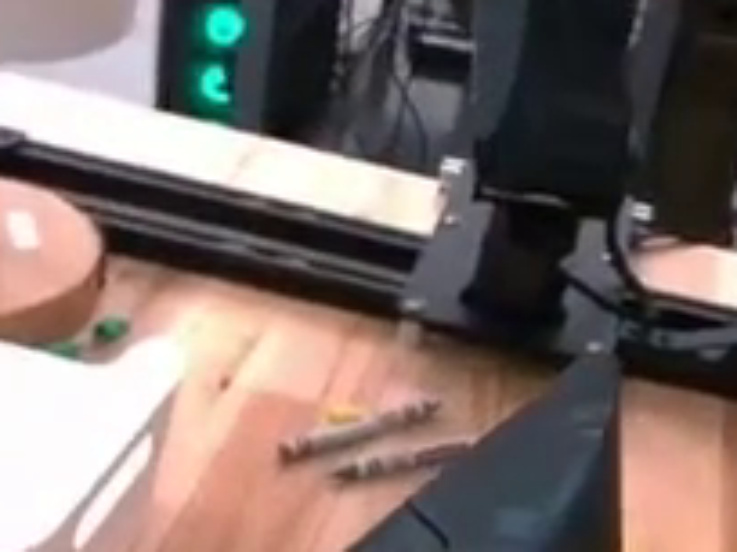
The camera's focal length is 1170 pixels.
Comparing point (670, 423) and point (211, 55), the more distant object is point (211, 55).
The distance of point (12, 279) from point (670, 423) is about 35.4 centimetres.
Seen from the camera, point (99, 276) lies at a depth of 68.3 centimetres.
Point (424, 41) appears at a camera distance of 274.3 centimetres.
